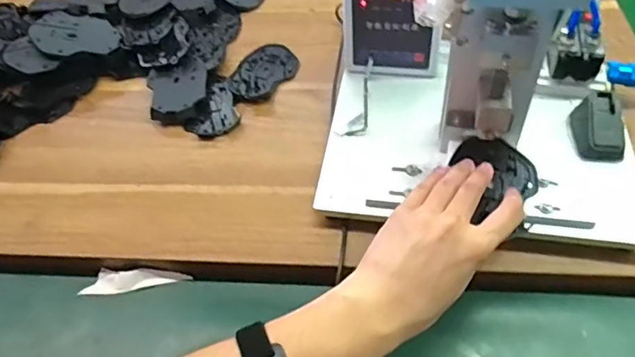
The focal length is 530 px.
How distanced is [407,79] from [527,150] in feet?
0.547

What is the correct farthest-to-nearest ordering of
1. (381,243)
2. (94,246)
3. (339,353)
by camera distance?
1. (94,246)
2. (381,243)
3. (339,353)

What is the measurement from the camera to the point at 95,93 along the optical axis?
682mm

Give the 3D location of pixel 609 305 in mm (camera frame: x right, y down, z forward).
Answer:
(261, 113, 492)

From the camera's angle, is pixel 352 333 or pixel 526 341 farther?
pixel 526 341

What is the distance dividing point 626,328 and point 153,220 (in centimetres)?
45.1

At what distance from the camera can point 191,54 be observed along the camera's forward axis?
2.291 feet

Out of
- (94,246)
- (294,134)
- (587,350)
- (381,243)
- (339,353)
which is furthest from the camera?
(294,134)

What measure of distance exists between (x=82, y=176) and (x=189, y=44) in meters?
0.225

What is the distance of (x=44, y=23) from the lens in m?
0.693

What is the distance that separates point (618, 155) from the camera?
0.526m

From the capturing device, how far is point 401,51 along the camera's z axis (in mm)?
607

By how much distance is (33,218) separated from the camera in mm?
548

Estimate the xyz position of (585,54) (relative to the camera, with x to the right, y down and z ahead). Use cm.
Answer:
(27.5, -12.7, 55.1)

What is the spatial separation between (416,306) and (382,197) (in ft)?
0.492

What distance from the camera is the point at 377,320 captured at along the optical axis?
378 millimetres

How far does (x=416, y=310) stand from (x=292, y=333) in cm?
8.8

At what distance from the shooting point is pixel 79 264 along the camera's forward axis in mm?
535

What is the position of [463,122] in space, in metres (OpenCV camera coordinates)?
(0.131, -0.051, 0.482)

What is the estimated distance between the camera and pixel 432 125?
1.830 feet

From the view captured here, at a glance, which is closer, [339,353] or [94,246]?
[339,353]

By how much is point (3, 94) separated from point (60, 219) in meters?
0.242

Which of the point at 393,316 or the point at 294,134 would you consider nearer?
the point at 393,316
